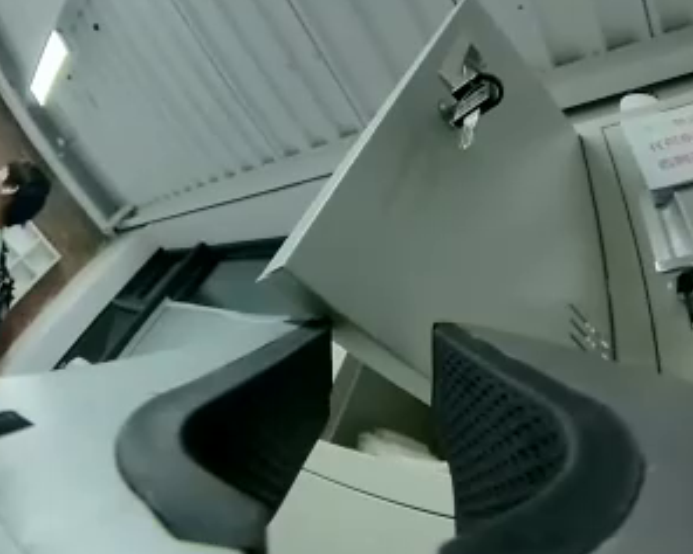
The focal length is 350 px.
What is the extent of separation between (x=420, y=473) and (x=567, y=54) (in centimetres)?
153.3

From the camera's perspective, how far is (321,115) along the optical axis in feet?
6.06

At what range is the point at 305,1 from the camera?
1310 mm

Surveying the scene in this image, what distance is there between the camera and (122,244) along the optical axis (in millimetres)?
3692

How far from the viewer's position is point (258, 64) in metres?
1.72

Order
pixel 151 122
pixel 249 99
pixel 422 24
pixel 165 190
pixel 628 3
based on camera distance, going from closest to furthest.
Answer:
1. pixel 628 3
2. pixel 422 24
3. pixel 249 99
4. pixel 151 122
5. pixel 165 190

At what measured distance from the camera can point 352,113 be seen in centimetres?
174.9

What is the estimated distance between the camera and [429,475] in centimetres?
27.5

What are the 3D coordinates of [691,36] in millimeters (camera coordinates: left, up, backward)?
(-1274, 756, -734)

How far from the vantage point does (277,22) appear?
145.7cm

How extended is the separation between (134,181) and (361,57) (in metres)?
3.17

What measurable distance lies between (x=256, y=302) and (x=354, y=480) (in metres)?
1.98

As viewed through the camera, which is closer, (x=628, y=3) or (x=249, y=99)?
(x=628, y=3)

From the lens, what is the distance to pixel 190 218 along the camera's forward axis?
114.63 inches

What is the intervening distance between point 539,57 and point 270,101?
1.51 meters

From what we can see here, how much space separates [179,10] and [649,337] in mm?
2437

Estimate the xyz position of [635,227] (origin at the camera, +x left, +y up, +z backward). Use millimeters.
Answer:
(-275, 28, -281)

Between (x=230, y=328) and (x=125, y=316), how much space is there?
157.1 centimetres

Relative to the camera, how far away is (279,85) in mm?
1779

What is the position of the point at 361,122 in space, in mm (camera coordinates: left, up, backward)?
(-75, 819, -1775)

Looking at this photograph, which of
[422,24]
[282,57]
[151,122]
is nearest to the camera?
[422,24]

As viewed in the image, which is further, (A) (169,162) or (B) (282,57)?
(A) (169,162)

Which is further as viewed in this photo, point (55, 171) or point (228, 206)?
point (55, 171)
